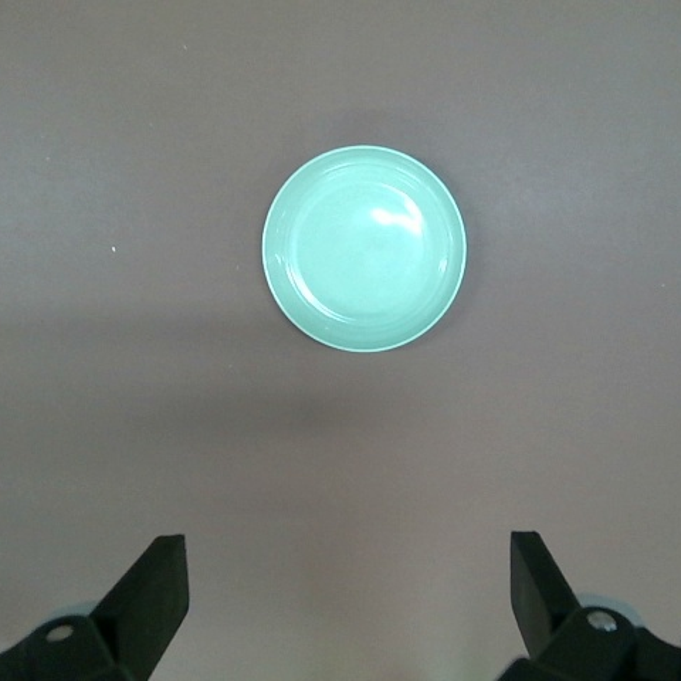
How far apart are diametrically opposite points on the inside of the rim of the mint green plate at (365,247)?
18.2 cm

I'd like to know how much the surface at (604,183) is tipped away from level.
0 deg

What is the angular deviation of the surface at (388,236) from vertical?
89 deg

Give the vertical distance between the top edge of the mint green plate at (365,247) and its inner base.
1.9 cm

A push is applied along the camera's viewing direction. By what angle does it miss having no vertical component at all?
78 deg

